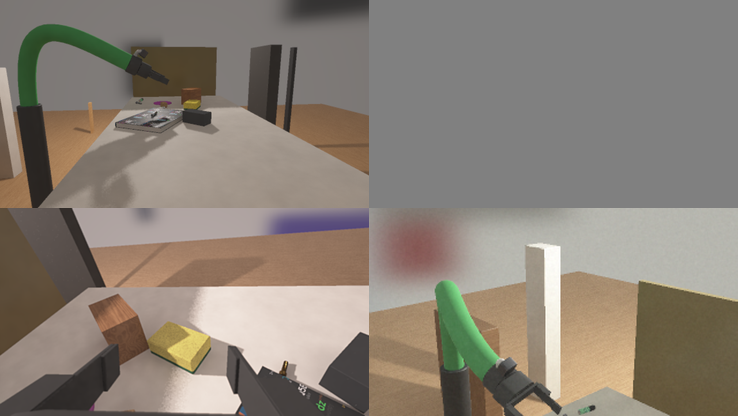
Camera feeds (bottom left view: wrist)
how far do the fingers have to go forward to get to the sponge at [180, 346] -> I'd say 13.4 cm.
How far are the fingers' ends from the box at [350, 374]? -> 20.0 cm from the fingertips.
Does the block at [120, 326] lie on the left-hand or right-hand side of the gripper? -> I'm going with left.
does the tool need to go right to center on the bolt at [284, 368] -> Yes.
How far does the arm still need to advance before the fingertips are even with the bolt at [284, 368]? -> The bolt at [284, 368]: 10.9 cm.
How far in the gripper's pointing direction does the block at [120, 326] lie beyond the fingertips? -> 13.1 cm more.
